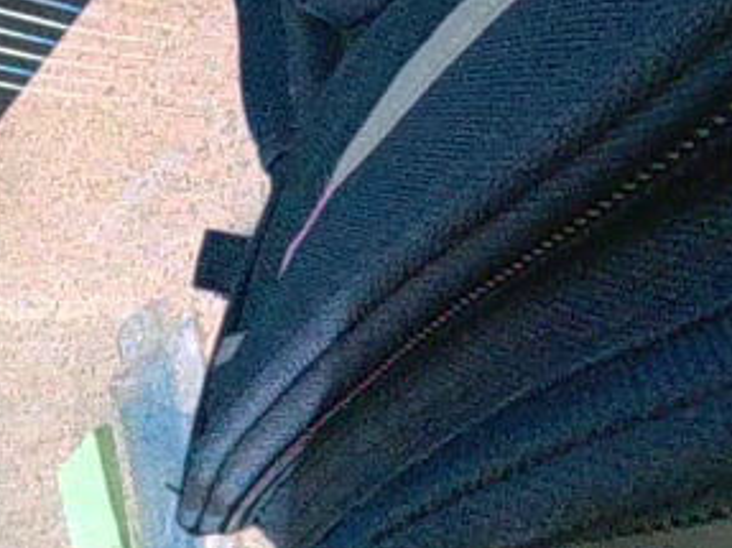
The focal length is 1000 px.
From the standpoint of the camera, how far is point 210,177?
45.3 centimetres

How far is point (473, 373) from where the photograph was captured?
9.4cm

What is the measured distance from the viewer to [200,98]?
1.519 ft

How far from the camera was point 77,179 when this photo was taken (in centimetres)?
56.5

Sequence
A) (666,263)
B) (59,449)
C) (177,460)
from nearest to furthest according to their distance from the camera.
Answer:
(666,263), (177,460), (59,449)

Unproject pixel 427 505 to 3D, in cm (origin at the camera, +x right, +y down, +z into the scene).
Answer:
(0.5, 2.0, 8.8)

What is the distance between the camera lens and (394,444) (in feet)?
0.321

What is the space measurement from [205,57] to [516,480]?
406 mm

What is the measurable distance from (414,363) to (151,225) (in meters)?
0.412

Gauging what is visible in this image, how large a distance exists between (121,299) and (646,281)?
1.497ft

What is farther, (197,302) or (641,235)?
(197,302)

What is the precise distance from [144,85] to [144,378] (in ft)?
0.489

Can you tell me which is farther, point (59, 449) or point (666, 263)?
point (59, 449)

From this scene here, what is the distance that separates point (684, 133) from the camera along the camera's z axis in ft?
0.262

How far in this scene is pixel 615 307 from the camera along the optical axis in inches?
3.34

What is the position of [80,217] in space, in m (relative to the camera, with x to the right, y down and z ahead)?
(-0.161, -0.032, 0.559)

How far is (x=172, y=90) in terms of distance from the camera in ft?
1.592
